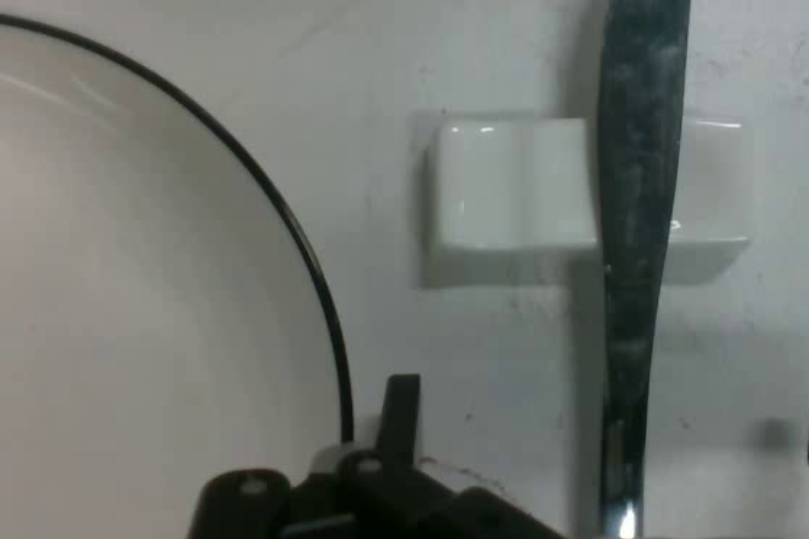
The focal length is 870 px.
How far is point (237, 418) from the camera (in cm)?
19.2
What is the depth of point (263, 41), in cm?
21.0
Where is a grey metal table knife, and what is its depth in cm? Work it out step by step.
Position in the image: (642, 73)
Edges: (601, 213), (670, 218)
Apparent span = √((670 − 601)² + (218 − 213)²) = 69 px
Actual span ≈ 1.5 cm
Depth = focal length × actual span ÷ apparent span = 870 × 1.5 ÷ 69 = 18.9 cm
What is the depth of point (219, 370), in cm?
19.4
